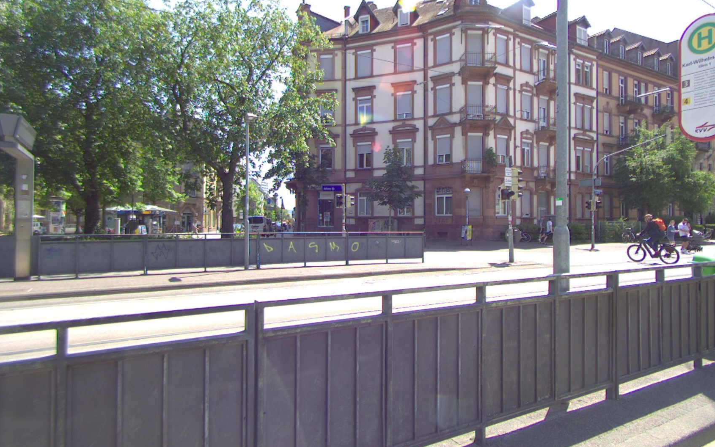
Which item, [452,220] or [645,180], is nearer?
[452,220]

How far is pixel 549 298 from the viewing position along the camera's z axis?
7876 millimetres

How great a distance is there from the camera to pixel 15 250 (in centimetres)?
910

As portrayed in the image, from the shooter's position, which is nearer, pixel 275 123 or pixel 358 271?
pixel 358 271

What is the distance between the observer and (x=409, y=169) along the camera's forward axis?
32.3 metres

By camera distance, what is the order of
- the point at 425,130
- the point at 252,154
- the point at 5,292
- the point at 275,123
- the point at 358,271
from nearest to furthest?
the point at 5,292 → the point at 358,271 → the point at 275,123 → the point at 252,154 → the point at 425,130

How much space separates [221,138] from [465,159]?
1858cm

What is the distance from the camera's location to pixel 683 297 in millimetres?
3915

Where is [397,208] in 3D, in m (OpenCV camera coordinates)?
(3.15, -1.19, 33.25)

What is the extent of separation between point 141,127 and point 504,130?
960 inches

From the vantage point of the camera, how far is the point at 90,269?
972 cm

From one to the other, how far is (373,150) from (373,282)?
24585 millimetres

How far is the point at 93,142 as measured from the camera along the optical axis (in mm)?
17354

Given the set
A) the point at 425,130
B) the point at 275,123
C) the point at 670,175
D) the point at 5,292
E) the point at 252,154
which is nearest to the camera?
the point at 5,292

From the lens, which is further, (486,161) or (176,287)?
(486,161)

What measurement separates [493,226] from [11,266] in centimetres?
2759

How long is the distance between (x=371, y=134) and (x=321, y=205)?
11.5 m

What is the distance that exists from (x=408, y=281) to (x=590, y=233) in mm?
26539

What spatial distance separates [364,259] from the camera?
1346 centimetres

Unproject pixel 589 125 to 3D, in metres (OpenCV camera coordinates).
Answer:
(20.45, -8.26, 36.65)

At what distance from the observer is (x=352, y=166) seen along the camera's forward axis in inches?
1332

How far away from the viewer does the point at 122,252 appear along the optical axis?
10058mm

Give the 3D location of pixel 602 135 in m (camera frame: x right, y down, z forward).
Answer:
(22.29, -7.67, 37.89)
